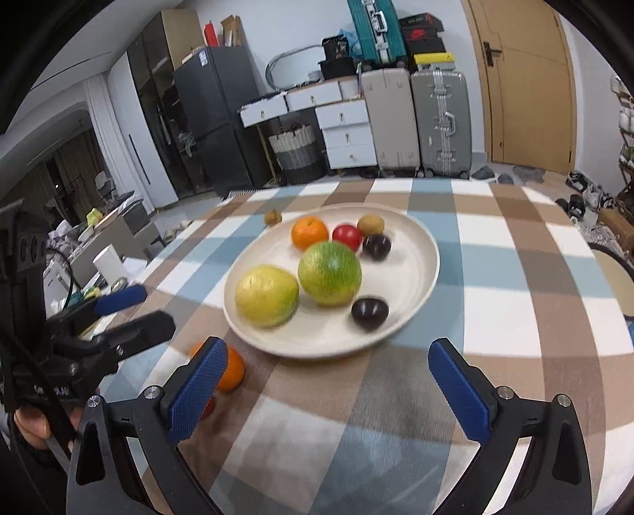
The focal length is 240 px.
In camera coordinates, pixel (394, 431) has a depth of 118 millimetres.
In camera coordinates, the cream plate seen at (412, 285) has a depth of 194 millimetres.
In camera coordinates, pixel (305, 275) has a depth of 178 millimetres.
